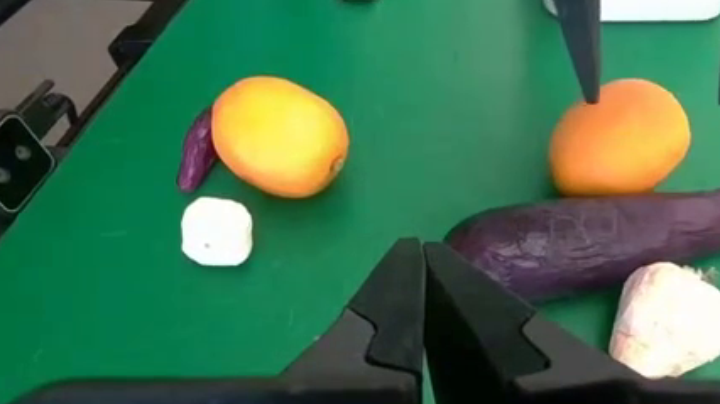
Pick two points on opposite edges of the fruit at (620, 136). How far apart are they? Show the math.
Real size ~ 6.4 cm
Edges: (551, 136), (690, 136)
Apparent size = 690 - 551 = 139 px
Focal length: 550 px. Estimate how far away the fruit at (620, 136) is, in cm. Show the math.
Depth = focal length * real size / apparent size = 550 * 6.4 / 139 = 25.3 cm
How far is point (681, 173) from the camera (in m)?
0.29
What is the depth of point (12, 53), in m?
1.95
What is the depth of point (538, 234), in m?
0.23
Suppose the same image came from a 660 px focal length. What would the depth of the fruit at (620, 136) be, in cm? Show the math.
Depth = focal length * real size / apparent size = 660 * 6.4 / 139 = 30.4 cm
